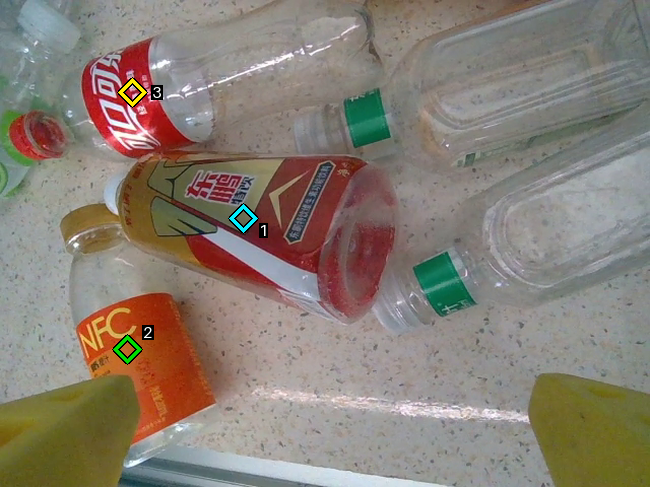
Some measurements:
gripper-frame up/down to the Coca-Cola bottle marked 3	Up by 5 cm
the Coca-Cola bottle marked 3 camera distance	21 cm
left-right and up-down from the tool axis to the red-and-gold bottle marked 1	Left by 4 cm, up by 1 cm
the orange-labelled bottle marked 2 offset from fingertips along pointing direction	10 cm
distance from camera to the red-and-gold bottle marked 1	17 cm
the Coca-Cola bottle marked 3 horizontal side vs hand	Left
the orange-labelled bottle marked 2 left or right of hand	Left
